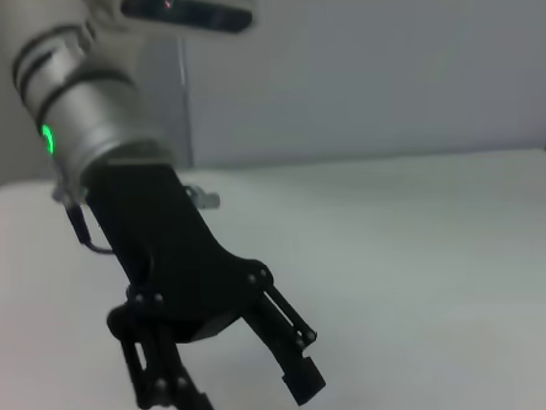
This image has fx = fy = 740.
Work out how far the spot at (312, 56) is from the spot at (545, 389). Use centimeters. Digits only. 40.1
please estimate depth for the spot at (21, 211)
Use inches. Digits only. 28.2
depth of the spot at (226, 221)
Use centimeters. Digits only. 69.0
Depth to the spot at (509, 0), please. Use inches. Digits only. 29.2
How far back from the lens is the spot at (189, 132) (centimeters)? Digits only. 76.5
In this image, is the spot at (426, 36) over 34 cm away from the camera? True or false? True
